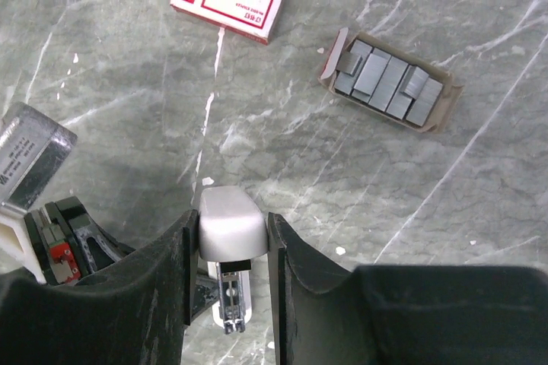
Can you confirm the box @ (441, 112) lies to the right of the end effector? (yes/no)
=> Yes
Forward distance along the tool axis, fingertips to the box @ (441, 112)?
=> 9.8 cm
